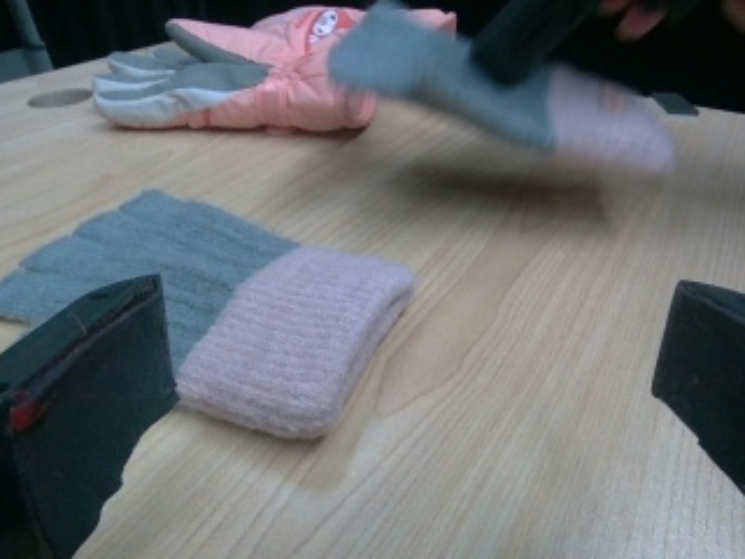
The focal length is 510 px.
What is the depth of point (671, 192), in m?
0.273
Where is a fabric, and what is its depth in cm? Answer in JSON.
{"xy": [569, 112], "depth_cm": 22.3}
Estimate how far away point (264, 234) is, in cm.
23.4
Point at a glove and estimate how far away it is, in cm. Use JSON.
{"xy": [254, 82], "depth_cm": 32.8}
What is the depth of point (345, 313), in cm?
16.7
